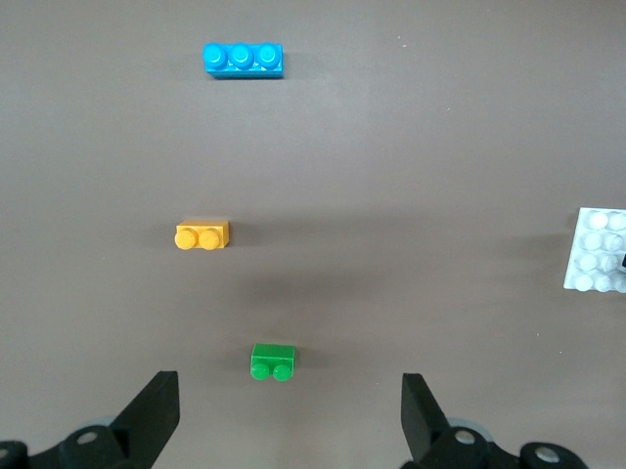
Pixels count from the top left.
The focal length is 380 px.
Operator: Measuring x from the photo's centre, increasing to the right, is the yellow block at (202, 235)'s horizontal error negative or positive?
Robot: negative
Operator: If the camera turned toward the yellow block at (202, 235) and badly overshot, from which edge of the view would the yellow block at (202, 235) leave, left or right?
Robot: right
